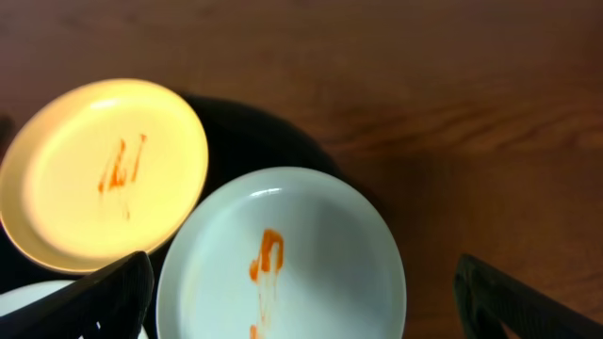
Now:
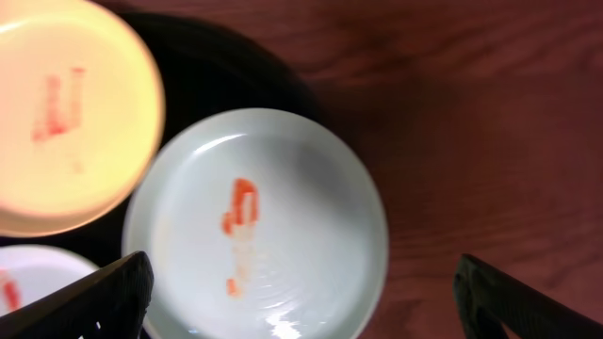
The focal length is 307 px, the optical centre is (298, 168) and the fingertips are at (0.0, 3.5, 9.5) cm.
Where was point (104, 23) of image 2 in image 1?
[169, 101]
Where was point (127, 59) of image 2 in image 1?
[183, 129]
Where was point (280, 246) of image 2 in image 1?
[302, 294]
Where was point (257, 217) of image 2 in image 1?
[282, 265]
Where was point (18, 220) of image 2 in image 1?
[67, 258]
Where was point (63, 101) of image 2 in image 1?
[125, 160]
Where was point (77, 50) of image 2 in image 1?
[146, 121]
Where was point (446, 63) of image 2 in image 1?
[450, 139]
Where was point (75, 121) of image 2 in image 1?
[134, 176]
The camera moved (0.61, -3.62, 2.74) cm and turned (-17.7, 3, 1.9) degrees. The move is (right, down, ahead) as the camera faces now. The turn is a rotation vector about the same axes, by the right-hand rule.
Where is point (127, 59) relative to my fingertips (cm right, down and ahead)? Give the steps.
Match in image 1: (183, 129)
Lens distortion: small
With the camera's turn undone = (183, 129) rotated by (17.7, -3, -1.9) degrees = (149, 28)
Parallax in y = 28 - 59 = -31 px
Pixels from centre = 28 - 168 = -140 px
Depth = (focal length * move down - pixels from centre * move ahead) / parallax = (307 * (-3.62) - (-140) * 2.74) / (-31) = (-1111.34 - (-383.6)) / (-31) = -727.74 / (-31) = 23.5 cm
Right of the camera ~ -13.3 cm
Down from the camera ~ -8.4 cm
Offset = (right, down, depth) - fingertips = (-13.3, -8.4, 23.5) - (0.0, 3.5, 9.5) = (-13.3, -11.9, 14.0) cm
Between the fingers? no
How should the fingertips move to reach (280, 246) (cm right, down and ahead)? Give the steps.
Match in image 1: (302, 294)
Lens distortion: small
With the camera's turn undone = (302, 294) rotated by (17.7, -3, -1.9) degrees = (288, 193)
Parallax in y = 193 - 246 = -53 px
Pixels from centre = 193 - 168 = 25 px
Depth = (focal length * move down - pixels from centre * move ahead) / parallax = (307 * (-3.62) - 25 * 2.74) / (-53) = (-1111.34 - 68.5) / (-53) = -1179.84 / (-53) = 22.3 cm
Right of the camera = (x - centre x) * depth / focal length = (280 - 298) * 22.3 / 307 = -1.3 cm
Down from the camera = (y - centre y) * depth / focal length = (246 - 168) * 22.3 / 307 = 5.7 cm
Offset = (right, down, depth) - fingertips = (-1.3, 5.7, 22.3) - (0.0, 3.5, 9.5) = (-1.3, 2.2, 12.8) cm
Between the fingers? no
